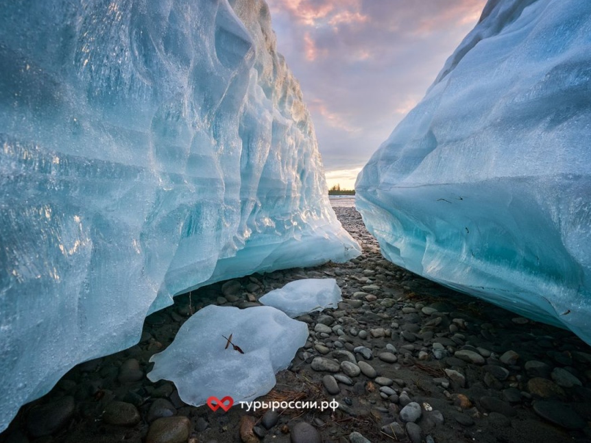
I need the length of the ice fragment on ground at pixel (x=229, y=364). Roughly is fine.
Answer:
20 in.
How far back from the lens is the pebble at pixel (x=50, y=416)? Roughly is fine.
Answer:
It's about 31 in away.
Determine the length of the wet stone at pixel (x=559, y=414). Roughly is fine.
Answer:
Estimated 5 in.
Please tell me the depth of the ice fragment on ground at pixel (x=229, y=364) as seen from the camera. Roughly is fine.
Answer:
Approximately 36 in.
